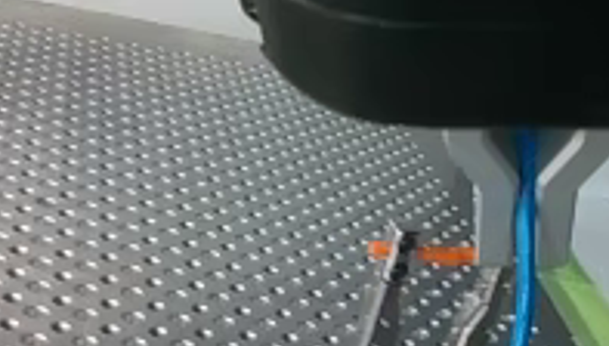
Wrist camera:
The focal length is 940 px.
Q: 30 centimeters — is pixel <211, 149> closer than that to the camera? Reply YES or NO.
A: NO.
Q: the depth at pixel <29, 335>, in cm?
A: 41.8 centimeters.
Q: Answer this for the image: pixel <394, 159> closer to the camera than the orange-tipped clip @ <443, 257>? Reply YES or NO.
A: NO.
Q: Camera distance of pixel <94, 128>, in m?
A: 0.616 meters.
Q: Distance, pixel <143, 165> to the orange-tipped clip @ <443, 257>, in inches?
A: 15.6 inches.
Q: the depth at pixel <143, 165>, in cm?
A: 58.5 centimeters.
